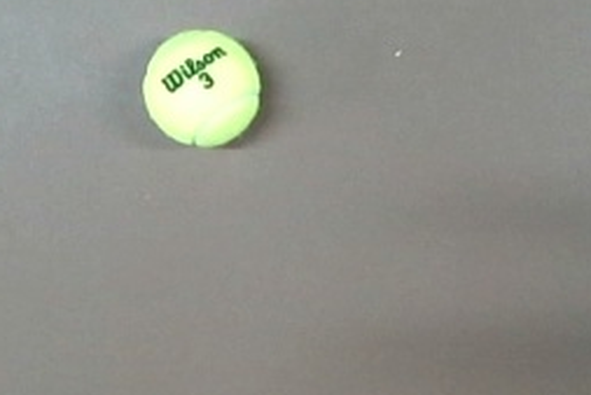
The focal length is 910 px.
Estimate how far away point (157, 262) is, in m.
0.597
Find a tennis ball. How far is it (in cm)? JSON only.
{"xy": [199, 87], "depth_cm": 51.5}
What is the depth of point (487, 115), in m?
0.581
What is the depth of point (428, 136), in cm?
58.3
